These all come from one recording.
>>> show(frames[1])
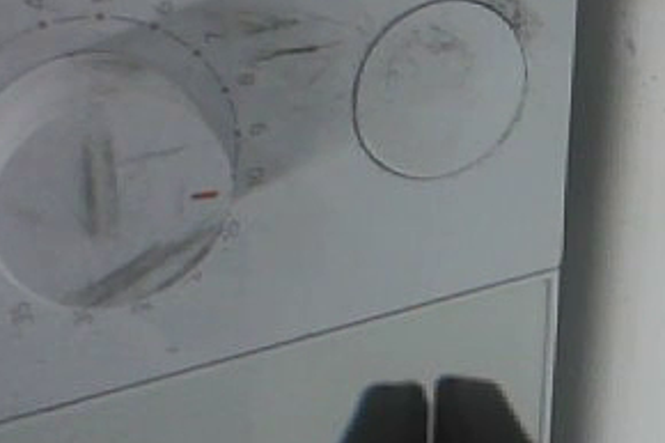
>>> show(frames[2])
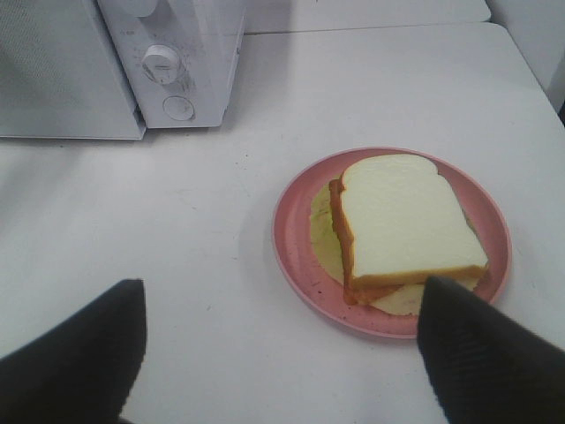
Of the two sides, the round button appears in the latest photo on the left.
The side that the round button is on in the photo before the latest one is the right.
